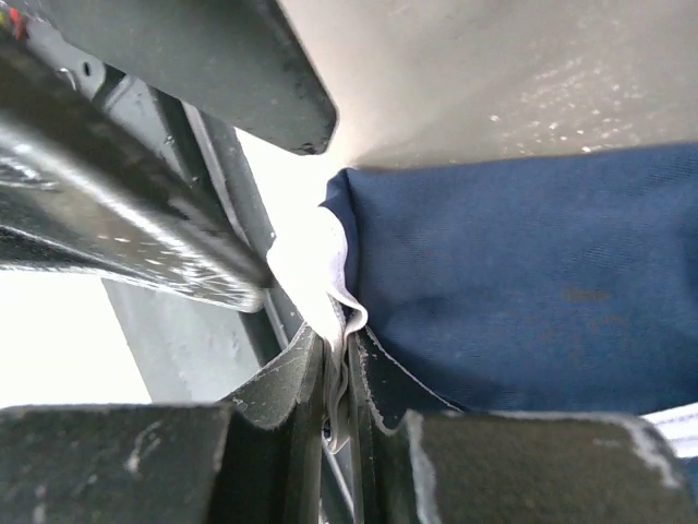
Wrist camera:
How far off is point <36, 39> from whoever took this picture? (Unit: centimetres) ~21.4 cm.
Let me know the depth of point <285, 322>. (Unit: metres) ~0.201 m.
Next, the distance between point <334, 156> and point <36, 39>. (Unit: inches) ~7.4 in.
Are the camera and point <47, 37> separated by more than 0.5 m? No.
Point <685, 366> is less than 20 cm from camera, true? Yes.
